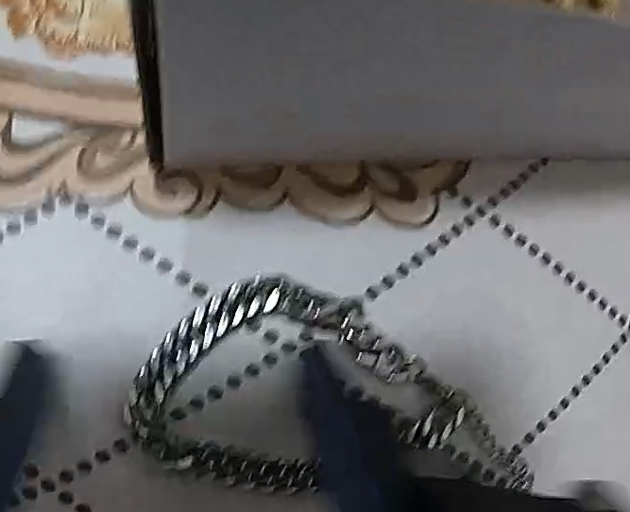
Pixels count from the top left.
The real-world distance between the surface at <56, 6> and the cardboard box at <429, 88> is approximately 10.3 centimeters.
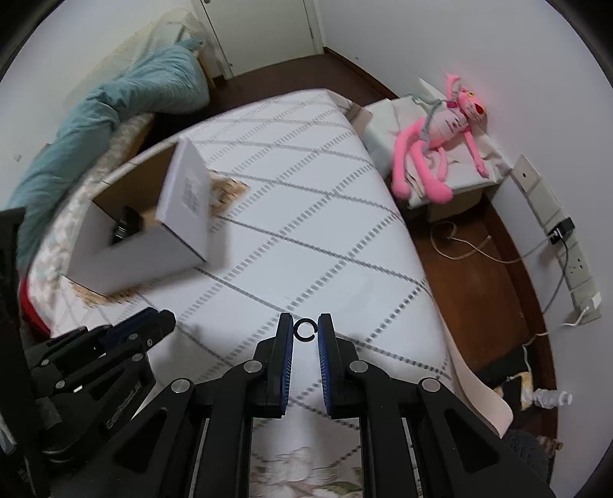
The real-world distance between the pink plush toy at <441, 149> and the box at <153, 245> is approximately 69.9 centimeters.
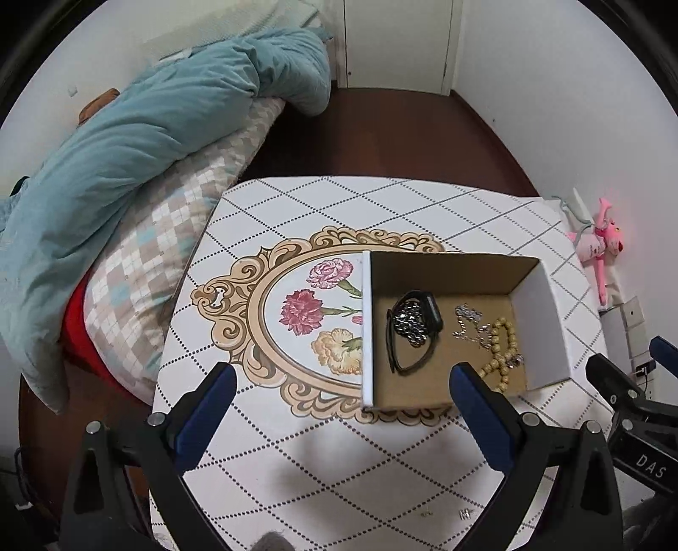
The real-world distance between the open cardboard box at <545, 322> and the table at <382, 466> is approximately 19.8 centimeters.
